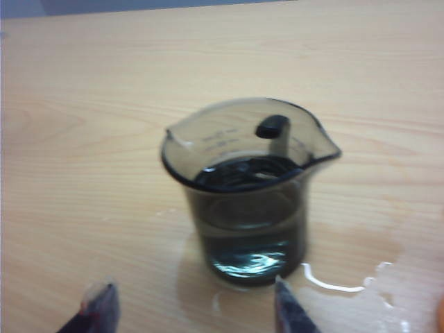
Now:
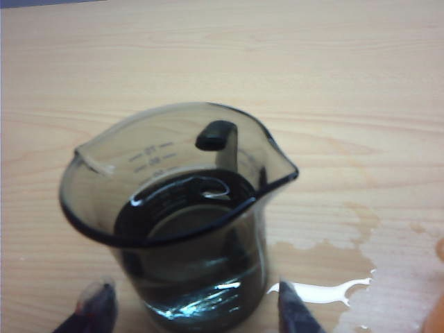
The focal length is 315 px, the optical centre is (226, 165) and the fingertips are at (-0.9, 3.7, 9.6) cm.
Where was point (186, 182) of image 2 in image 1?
[244, 162]
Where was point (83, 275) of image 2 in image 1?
[153, 233]
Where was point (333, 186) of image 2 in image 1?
[372, 180]
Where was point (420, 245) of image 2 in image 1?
out of view
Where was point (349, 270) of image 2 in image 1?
[380, 250]
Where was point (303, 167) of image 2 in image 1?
[346, 162]
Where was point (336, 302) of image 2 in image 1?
[364, 273]
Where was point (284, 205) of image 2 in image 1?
[326, 193]
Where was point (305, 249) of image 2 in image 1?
[341, 229]
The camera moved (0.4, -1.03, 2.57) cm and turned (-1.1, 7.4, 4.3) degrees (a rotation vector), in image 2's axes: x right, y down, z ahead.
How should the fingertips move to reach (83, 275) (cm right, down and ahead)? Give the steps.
Match in image 1: (153, 233)
Lens distortion: small
With the camera's turn undone = (153, 233) rotated by (1.1, -7.4, -4.3) degrees = (114, 236)
Parallax in y = 236 - 275 = -39 px
Pixels from centre = 236 - 165 = 71 px
Depth = (focal length * move down - pixels from centre * move ahead) / parallax = (315 * (-1.03) - 71 * 2.57) / (-39) = (-324.45 - 182.47) / (-39) = -506.92 / (-39) = 13.0 cm
Right of the camera = (x - centre x) * depth / focal length = (83 - 226) * 13.0 / 315 = -5.9 cm
Down from the camera = (y - centre y) * depth / focal length = (275 - 165) * 13.0 / 315 = 4.5 cm
From the fingertips = (right, down, depth) - fingertips = (-5.9, 4.5, 13.0) - (-0.9, 3.7, 9.6) = (-5.0, 0.8, 3.4) cm
Would the fingertips close on that exact spot? no
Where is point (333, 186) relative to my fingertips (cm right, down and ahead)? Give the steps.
Match in image 1: (372, 180)
Lens distortion: small
With the camera's turn undone = (372, 180) rotated by (1.1, -7.4, -4.3) degrees = (326, 164)
Parallax in y = 164 - 186 = -22 px
Pixels from centre = 164 - 165 = -1 px
Depth = (focal length * move down - pixels from centre * move ahead) / parallax = (315 * (-1.03) - (-1) * 2.57) / (-22) = (-324.45 - (-2.57)) / (-22) = -321.88 / (-22) = 14.6 cm
Right of the camera = (x - centre x) * depth / focal length = (333 - 226) * 14.6 / 315 = 5.0 cm
Down from the camera = (y - centre y) * depth / focal length = (186 - 165) * 14.6 / 315 = 1.0 cm
From the fingertips = (right, down, depth) - fingertips = (5.0, 1.0, 14.6) - (-0.9, 3.7, 9.6) = (5.9, -2.7, 5.0) cm
Would the fingertips close on that exact spot? no
